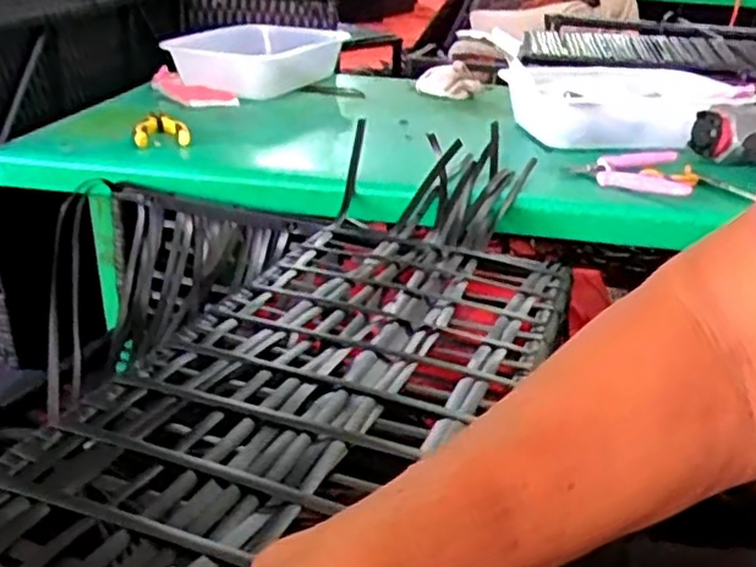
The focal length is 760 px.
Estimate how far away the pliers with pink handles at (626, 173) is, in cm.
85.1
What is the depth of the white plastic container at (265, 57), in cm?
117.0
